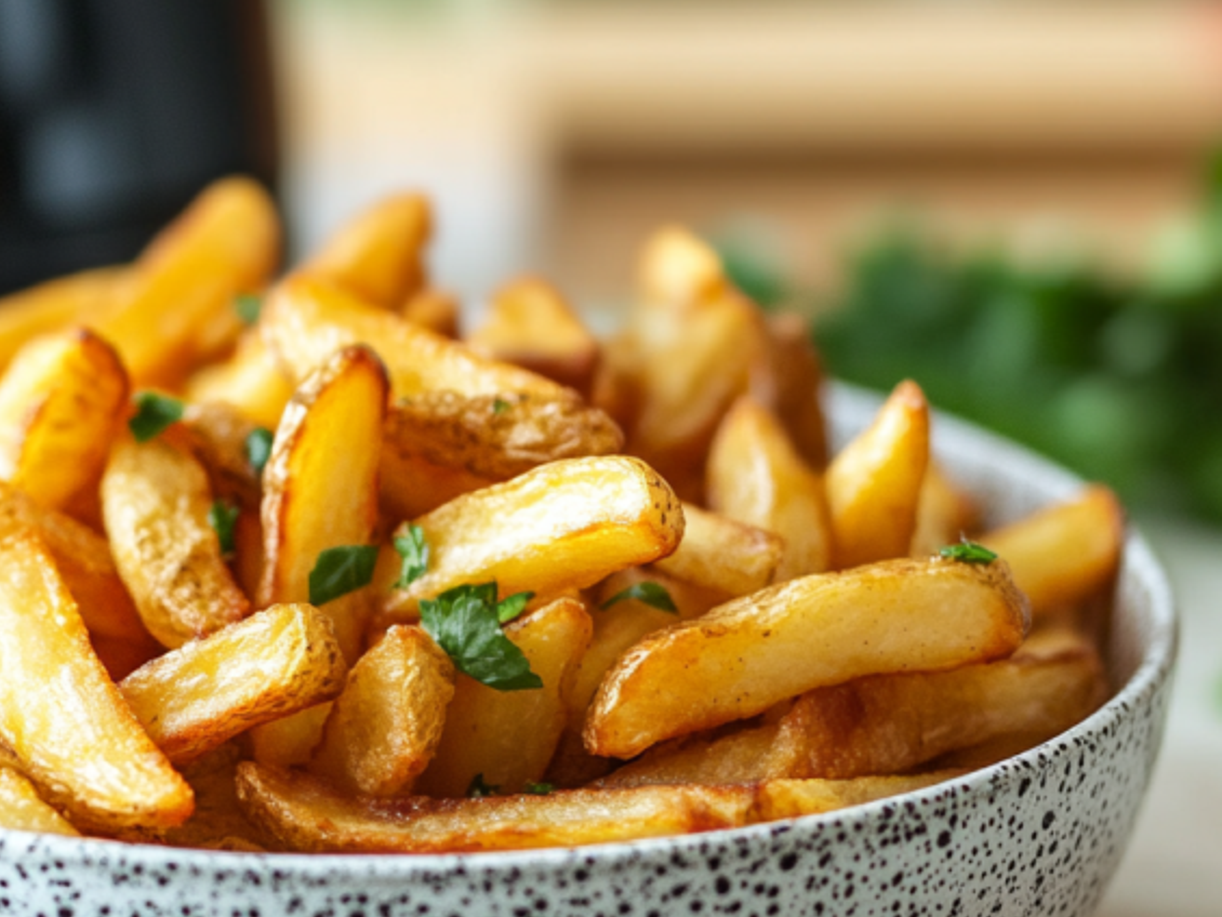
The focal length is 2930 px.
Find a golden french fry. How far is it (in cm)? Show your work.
Position in the image: (890, 723)
Edge pixels: (604, 779), (1101, 680)
Apparent size = √((1101 - 604)² + (779 - 680)²) = 507 px
True size ≈ 6.4 cm
Distance from the camera = focal length × true size / apparent size = 2930 × 6.4 / 507 = 37.0 cm
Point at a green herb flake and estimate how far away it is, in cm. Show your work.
Position in the image: (476, 636)
Edge pixels: (440, 595), (524, 690)
Apparent size = √((524 - 440)² + (690 - 595)²) = 127 px
True size ≈ 1.5 cm
Distance from the camera = focal length × true size / apparent size = 2930 × 1.5 / 127 = 34.6 cm
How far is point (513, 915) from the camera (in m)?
0.32
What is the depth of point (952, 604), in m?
0.36
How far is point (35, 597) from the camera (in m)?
0.36
